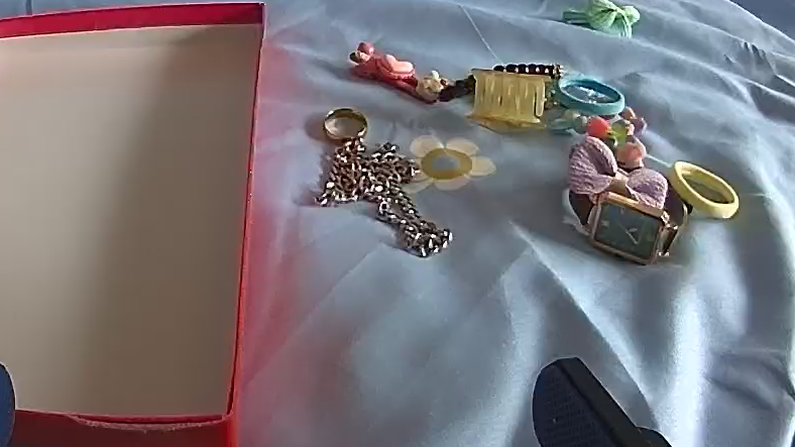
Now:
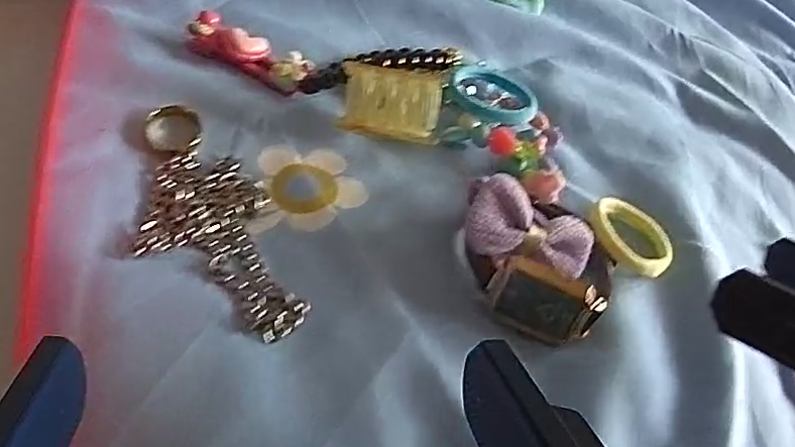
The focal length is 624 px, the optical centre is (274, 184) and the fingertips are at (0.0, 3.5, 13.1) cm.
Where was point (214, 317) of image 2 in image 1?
[382, 241]
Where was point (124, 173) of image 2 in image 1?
[309, 154]
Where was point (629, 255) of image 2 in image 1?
[701, 200]
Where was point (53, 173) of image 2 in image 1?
[256, 155]
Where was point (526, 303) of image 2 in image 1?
[616, 230]
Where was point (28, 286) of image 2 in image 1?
[247, 215]
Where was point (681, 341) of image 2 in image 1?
[748, 263]
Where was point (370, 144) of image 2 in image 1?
[496, 135]
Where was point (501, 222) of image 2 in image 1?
[593, 170]
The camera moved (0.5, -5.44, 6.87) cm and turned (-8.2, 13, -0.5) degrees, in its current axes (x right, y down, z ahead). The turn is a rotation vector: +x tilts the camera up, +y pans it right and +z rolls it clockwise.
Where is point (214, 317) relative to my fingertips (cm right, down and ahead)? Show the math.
Match in image 1: (382, 241)
Lens distortion: small
Corrected for the turn = (382, 241) rotated by (8.2, -13, 0.5) degrees = (239, 151)
Shift in y = 151 - 317 = -166 px
Pixels from centre = 151 - 184 = -33 px
Depth = (focal length × move down - pixels from centre × move ahead) / shift = (624 × (-5.44) - (-33) × 6.87) / (-166) = (-3394.56 - (-226.71)) / (-166) = -3167.85 / (-166) = 19.1 cm
Right of the camera = (x - centre x) × depth / focal length = (214 - 274) × 19.1 / 624 = -1.8 cm
Down from the camera = (y - centre y) × depth / focal length = (317 - 184) × 19.1 / 624 = 4.1 cm
Offset = (right, down, depth) - fingertips = (-1.8, 4.1, 19.1) - (0.0, 3.5, 13.1) = (-1.8, 0.6, 6.0) cm
Between the fingers? no
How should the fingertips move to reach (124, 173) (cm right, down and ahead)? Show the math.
Match in image 1: (309, 154)
Lens distortion: small
Corrected for the turn = (309, 154) rotated by (8.2, -13, 0.5) degrees = (166, 62)
Shift in y = 62 - 173 = -111 px
Pixels from centre = 62 - 184 = -122 px
Depth = (focal length × move down - pixels from centre × move ahead) / shift = (624 × (-5.44) - (-122) × 6.87) / (-111) = (-3394.56 - (-838.14)) / (-111) = -2556.42 / (-111) = 23.0 cm
Right of the camera = (x - centre x) × depth / focal length = (124 - 274) × 23.0 / 624 = -5.5 cm
Down from the camera = (y - centre y) × depth / focal length = (173 - 184) × 23.0 / 624 = -0.4 cm
Offset = (right, down, depth) - fingertips = (-5.5, -0.4, 23.0) - (0.0, 3.5, 13.1) = (-5.5, -3.9, 9.9) cm
Between the fingers? no
